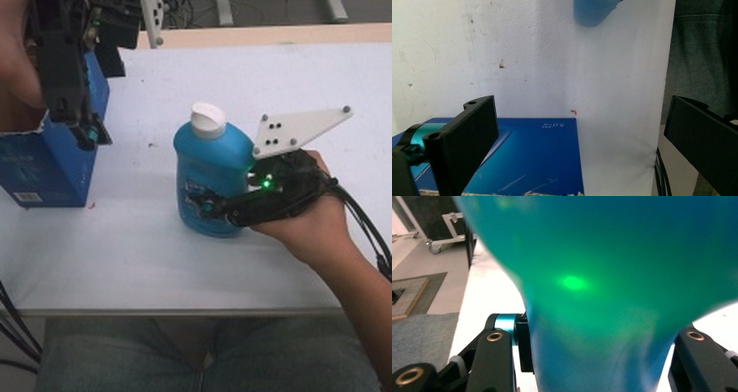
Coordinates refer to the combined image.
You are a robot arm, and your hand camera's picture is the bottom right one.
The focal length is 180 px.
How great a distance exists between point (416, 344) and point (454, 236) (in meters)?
1.681

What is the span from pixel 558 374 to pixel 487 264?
283mm

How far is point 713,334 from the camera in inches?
6.96

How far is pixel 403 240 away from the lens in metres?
2.022

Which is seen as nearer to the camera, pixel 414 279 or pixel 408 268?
pixel 414 279

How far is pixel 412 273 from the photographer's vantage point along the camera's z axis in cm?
147.2

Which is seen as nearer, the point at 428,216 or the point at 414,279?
the point at 414,279

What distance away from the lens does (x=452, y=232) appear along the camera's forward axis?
1585 millimetres

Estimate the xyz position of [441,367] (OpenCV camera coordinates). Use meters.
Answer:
(-0.172, 0.104, 0.247)

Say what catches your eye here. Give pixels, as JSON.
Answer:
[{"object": "bottle", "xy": [604, 277]}]

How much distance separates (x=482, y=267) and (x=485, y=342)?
0.262m

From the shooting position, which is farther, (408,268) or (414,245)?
(414,245)

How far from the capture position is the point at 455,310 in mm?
1128

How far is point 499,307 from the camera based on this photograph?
225 millimetres

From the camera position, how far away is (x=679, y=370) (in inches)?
2.62

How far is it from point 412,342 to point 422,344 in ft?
0.049

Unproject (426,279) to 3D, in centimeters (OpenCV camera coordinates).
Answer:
(-106.7, -10.7, 135.1)

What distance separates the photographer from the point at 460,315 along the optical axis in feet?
0.717
